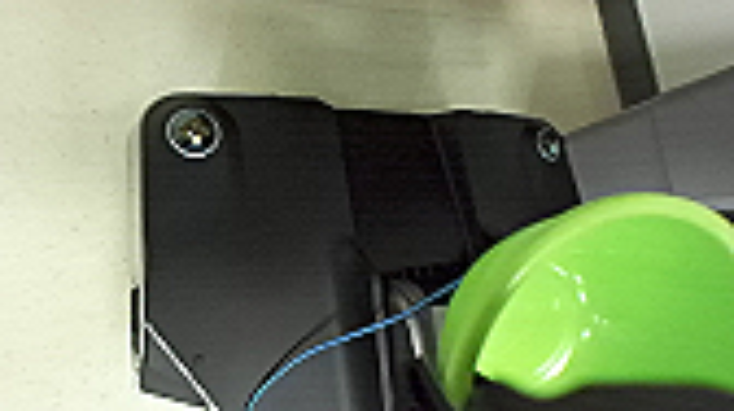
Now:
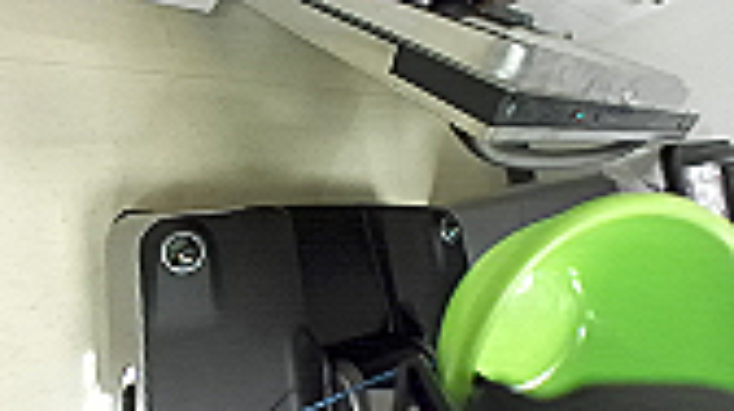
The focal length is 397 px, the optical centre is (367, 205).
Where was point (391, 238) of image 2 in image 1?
[468, 147]
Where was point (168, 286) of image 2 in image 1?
[172, 169]
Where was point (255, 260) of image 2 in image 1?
[287, 152]
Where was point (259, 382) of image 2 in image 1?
[289, 299]
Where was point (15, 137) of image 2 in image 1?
[62, 56]
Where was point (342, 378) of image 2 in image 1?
[398, 298]
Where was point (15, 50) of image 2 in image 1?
out of view
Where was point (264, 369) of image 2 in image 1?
[295, 284]
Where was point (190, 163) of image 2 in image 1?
[238, 87]
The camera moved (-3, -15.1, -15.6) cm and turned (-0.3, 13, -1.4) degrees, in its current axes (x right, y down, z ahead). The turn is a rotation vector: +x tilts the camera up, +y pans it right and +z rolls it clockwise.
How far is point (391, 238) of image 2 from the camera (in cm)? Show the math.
Same point in image 1: (468, 147)
Lens distortion: small
Without the rotation = (468, 147) rotated by (0.3, -13, 1.4) degrees = (377, 148)
Disparity in y = 148 - 238 = -90 px
Pixels from centre = 148 - 205 = -57 px
Depth = (focal length * move down - pixels from centre * move ahead) / disparity = (397 * (-15.1) - (-57) * (-15.6)) / (-90) = (-5994.7 - 889.2) / (-90) = -6883.9 / (-90) = 76.5 cm
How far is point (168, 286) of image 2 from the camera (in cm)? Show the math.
Same point in image 1: (172, 169)
Lens distortion: small
Without the rotation = (172, 169) rotated by (0.3, -13, 1.4) degrees = (45, 154)
Disparity in y = 154 - 286 = -132 px
Pixels from centre = 154 - 205 = -51 px
Depth = (focal length * move down - pixels from centre * move ahead) / disparity = (397 * (-15.1) - (-51) * (-15.6)) / (-132) = (-5994.7 - 795.6) / (-132) = -6790.3 / (-132) = 51.4 cm
